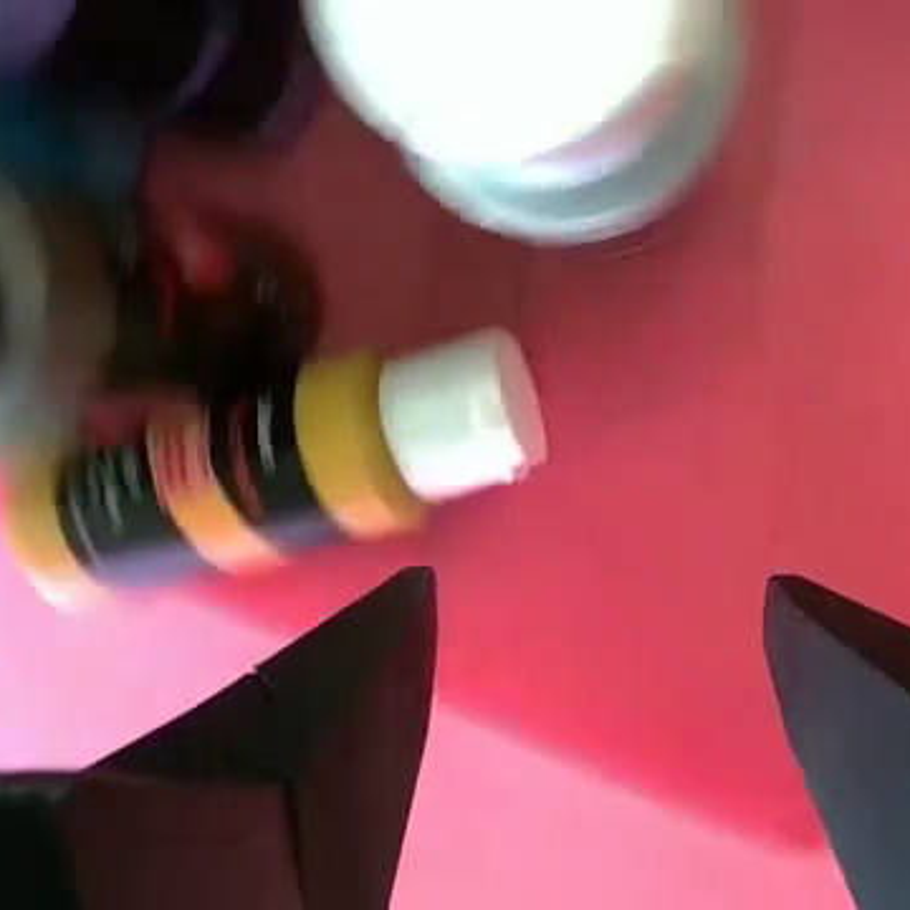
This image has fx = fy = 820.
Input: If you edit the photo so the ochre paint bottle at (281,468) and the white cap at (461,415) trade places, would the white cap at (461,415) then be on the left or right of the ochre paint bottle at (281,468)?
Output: left
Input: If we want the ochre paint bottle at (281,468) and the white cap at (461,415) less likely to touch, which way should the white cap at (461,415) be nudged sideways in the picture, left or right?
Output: right
